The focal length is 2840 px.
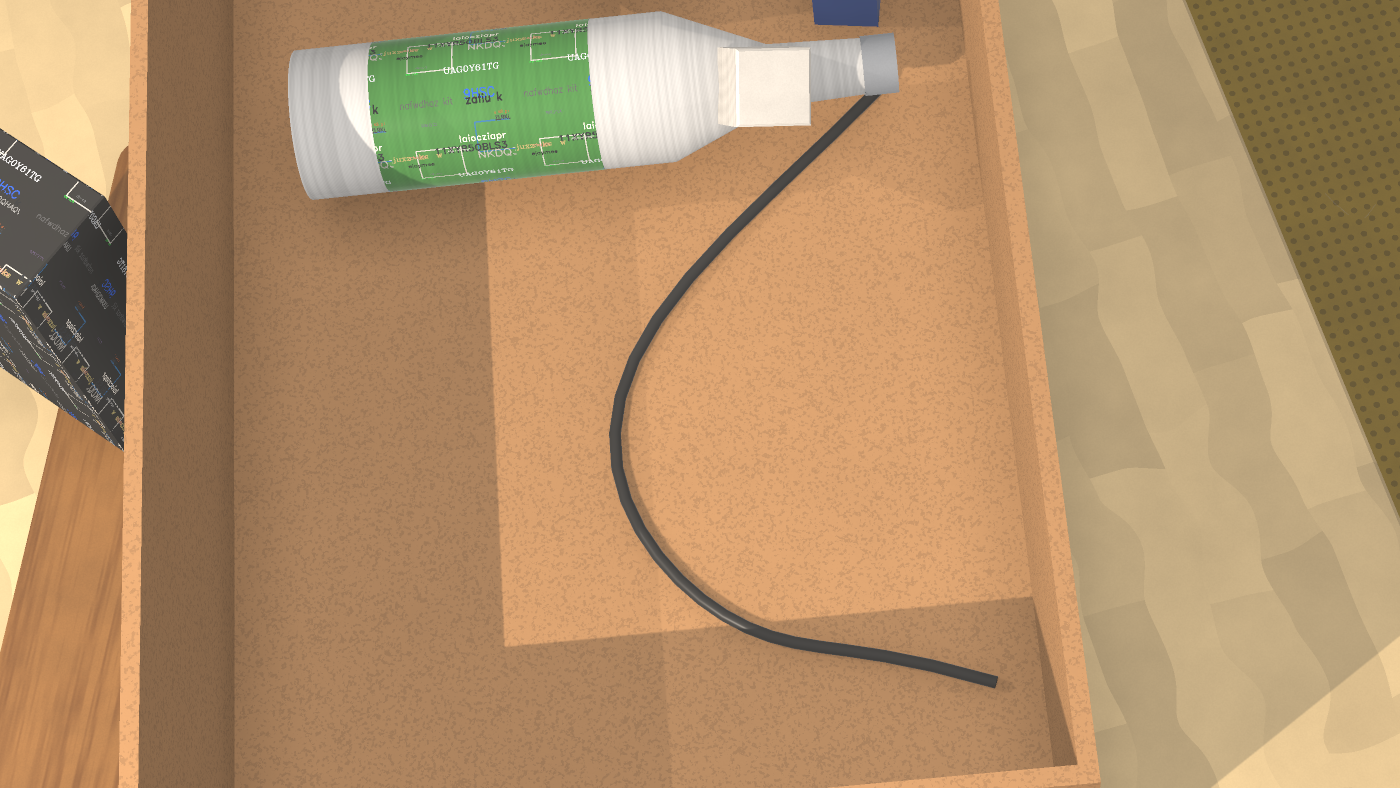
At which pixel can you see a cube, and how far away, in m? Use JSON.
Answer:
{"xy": [764, 86], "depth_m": 1.376}

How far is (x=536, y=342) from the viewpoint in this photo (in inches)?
56.08

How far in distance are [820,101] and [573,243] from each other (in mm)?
148

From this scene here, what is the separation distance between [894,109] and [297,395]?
1.106 ft

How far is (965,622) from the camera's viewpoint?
1.345 m

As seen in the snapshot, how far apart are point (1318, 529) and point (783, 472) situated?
257 mm

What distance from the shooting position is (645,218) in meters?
1.447

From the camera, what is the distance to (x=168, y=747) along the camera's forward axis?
1.228 m

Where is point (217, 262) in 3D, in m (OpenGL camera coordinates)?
(-0.241, 0.066, -1.420)

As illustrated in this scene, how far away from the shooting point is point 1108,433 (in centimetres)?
138.2

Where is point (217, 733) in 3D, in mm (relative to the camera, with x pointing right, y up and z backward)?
(-224, -158, -1320)

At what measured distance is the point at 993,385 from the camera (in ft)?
4.569

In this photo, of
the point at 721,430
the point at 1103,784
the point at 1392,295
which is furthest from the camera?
the point at 1392,295

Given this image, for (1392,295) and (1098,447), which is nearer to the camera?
(1098,447)

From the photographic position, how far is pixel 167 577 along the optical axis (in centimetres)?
125.6

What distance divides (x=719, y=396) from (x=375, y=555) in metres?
0.186

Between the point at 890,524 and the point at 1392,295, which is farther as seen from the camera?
the point at 1392,295

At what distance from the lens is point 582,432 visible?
140.2 centimetres
